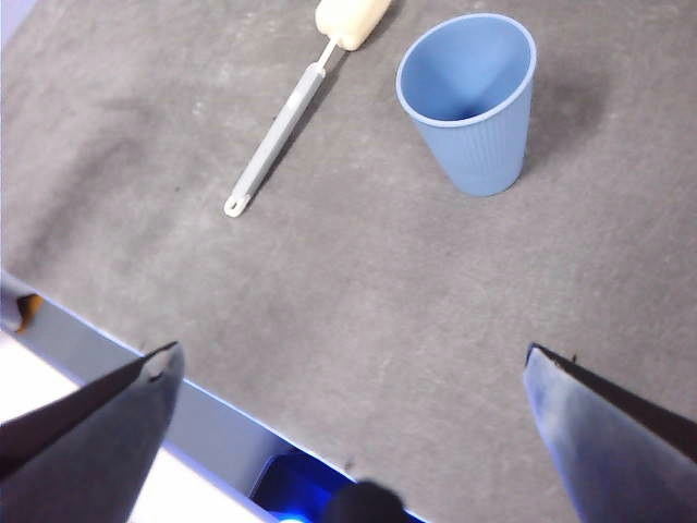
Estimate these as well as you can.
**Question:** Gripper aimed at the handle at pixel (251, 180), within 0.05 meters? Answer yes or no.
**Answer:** no

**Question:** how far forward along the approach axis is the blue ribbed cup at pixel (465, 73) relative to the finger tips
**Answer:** Roughly 0.251 meters.

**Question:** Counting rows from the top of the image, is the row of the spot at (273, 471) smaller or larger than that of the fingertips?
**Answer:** The row number is larger for the spot at (273, 471).

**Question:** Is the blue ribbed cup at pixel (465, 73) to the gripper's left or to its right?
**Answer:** Right, as far as I can tell.

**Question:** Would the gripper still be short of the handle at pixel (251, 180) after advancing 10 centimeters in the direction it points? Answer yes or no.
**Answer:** yes

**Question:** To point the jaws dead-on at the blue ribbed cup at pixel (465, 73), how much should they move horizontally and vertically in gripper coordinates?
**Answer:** The gripper should go 0.076 meters right and 0.069 meters up.

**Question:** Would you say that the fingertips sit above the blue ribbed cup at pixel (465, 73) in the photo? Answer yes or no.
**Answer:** No.

